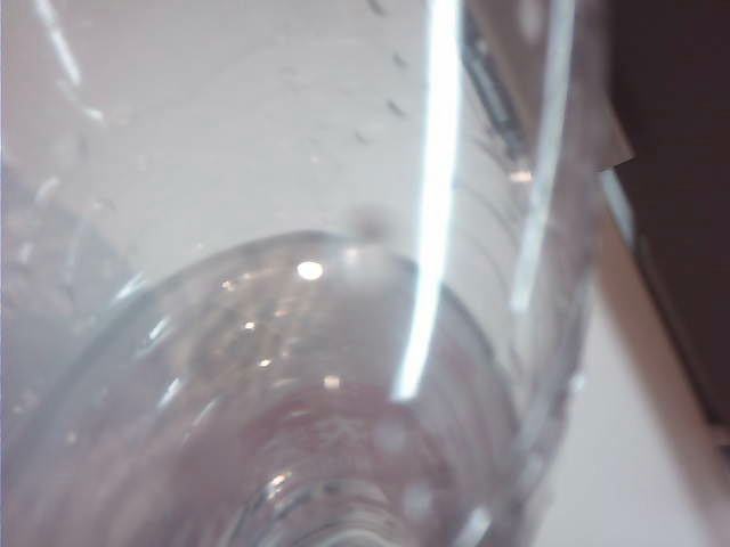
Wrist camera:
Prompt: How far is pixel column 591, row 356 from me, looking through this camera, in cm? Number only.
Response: 42.5

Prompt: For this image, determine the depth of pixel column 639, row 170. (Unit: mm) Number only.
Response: 492

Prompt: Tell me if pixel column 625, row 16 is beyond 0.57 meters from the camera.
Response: No

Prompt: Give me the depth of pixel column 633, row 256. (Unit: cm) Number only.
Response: 53.9

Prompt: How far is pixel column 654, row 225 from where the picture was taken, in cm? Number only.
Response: 50.7

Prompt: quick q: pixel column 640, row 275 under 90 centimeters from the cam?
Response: Yes

